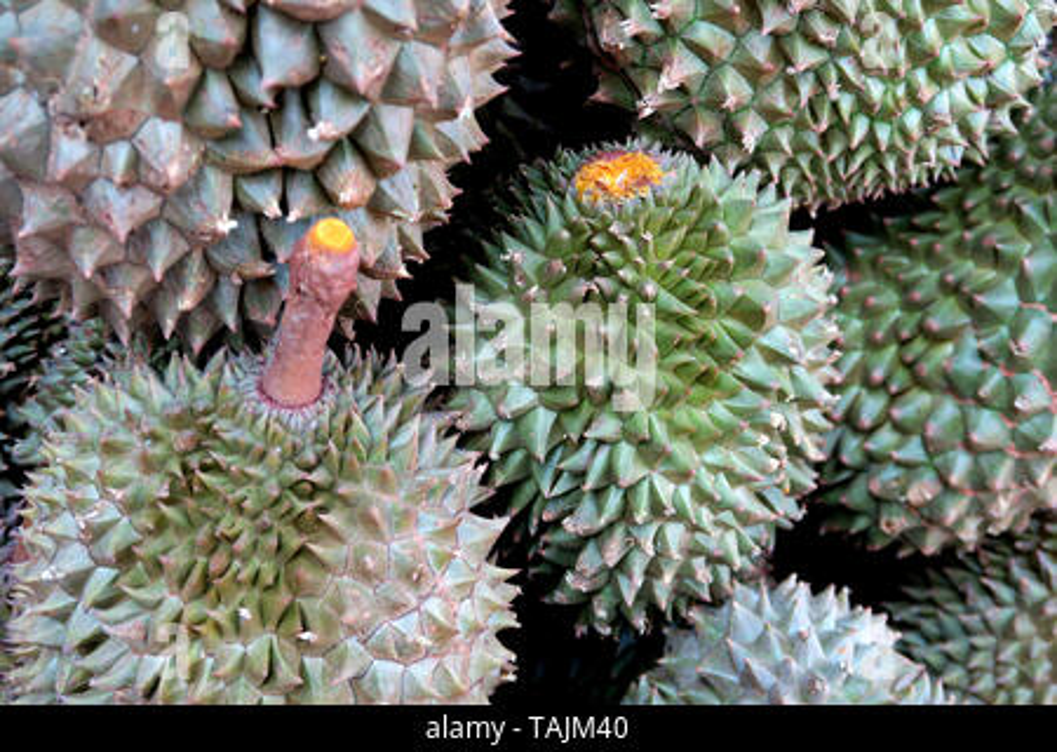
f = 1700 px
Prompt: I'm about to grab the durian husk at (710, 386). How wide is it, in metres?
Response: 0.165 metres.

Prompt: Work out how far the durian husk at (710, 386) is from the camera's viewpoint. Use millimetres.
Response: 754 millimetres.

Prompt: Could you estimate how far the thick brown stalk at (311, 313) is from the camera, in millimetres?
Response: 632 millimetres.

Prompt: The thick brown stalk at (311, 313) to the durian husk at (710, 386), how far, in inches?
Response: 8.1 inches.

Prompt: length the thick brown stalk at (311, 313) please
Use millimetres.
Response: 72 millimetres.

